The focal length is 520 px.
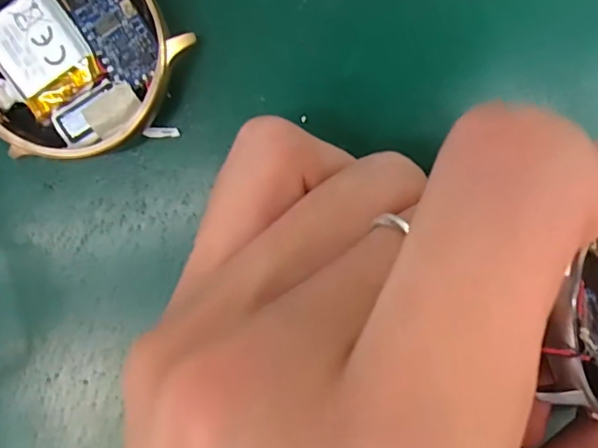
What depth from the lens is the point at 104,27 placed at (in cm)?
11.0

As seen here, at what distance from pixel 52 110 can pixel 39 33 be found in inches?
0.62

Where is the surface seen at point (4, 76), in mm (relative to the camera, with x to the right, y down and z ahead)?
(-63, -32, 114)

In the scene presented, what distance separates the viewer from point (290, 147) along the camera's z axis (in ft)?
0.309

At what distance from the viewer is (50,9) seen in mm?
110

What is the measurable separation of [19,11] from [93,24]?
0.051 feet

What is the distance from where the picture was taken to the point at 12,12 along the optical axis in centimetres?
11.0

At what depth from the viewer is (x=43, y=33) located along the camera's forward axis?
0.111 m

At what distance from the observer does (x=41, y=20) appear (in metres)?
0.110

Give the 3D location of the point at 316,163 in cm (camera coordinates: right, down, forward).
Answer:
(0.3, -1.1, 9.7)

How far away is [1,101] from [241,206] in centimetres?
6.2

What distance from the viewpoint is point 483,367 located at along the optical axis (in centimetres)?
5.6

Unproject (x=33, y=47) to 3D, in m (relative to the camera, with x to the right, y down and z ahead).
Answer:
(-0.056, -0.037, 0.111)

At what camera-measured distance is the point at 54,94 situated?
11.3 cm

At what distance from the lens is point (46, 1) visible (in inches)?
4.32
